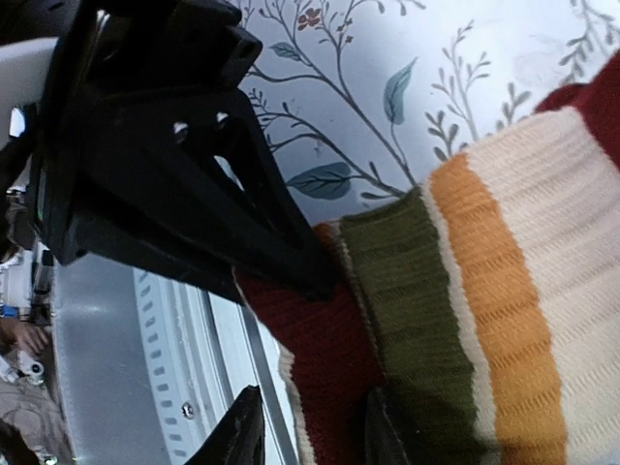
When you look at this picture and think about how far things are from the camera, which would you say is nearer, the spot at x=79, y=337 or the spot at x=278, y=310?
The spot at x=278, y=310
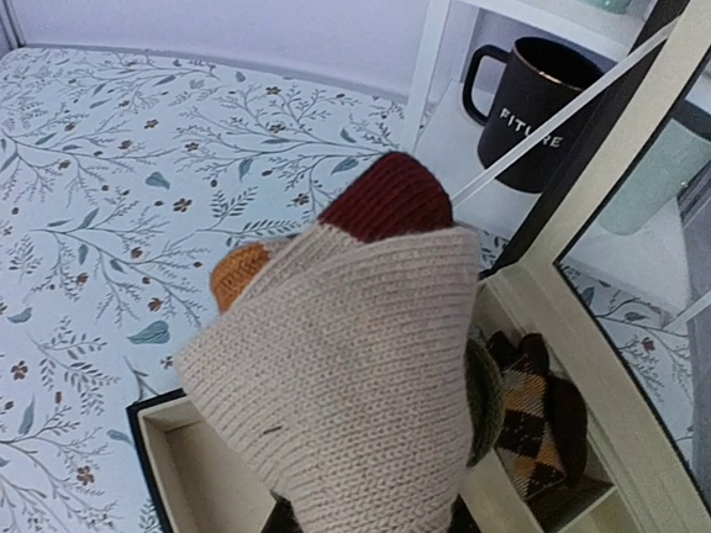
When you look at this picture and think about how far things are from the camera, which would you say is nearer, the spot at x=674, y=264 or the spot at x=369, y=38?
The spot at x=674, y=264
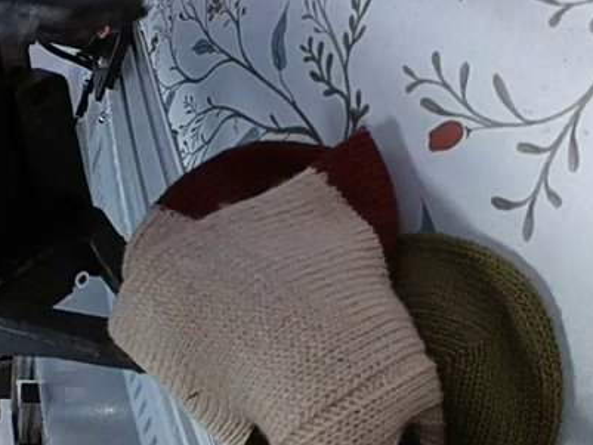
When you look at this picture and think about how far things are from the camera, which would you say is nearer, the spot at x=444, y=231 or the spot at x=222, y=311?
The spot at x=222, y=311
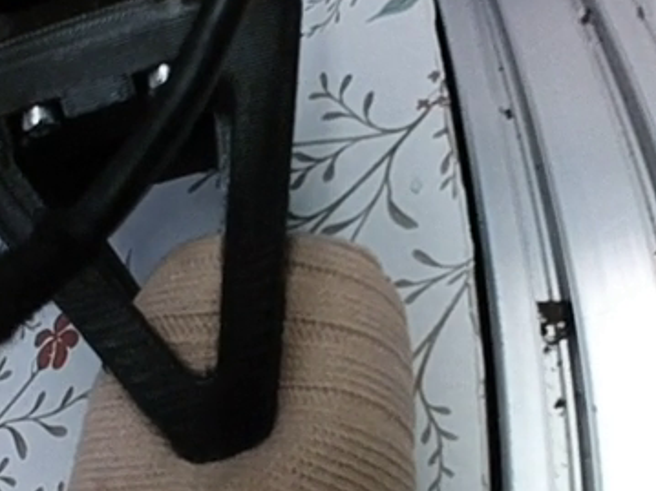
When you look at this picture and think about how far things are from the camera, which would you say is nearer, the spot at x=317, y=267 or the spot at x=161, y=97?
The spot at x=161, y=97
